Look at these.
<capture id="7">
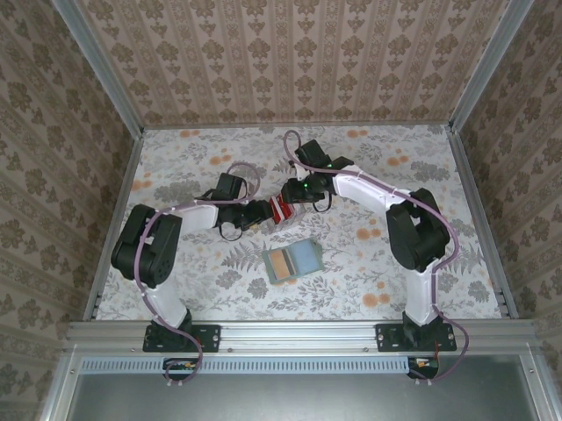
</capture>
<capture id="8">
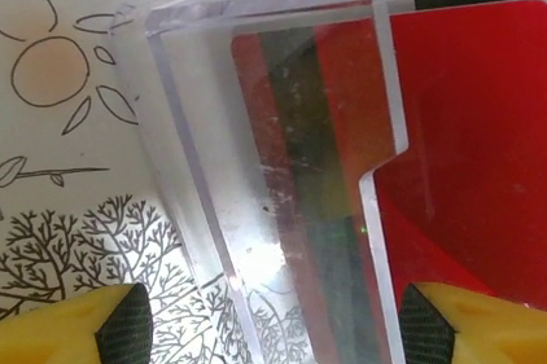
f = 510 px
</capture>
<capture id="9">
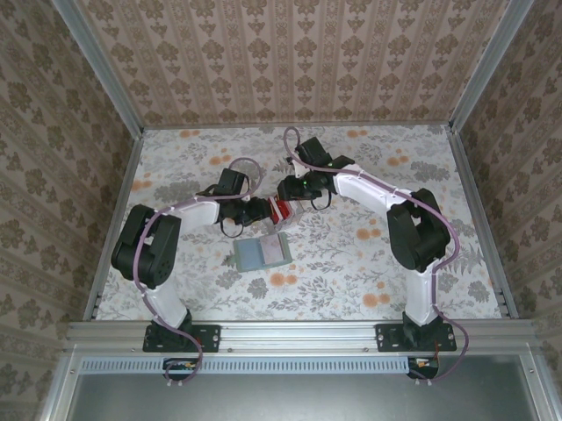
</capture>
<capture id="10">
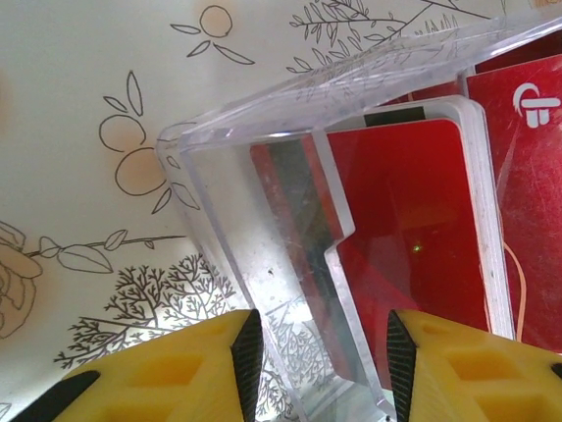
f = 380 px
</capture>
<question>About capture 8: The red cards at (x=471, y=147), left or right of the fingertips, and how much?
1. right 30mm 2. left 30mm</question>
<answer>1</answer>
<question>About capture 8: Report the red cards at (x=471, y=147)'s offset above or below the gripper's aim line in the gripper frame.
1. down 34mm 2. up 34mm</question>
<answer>2</answer>
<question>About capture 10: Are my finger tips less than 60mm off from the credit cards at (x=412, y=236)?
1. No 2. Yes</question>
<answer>2</answer>
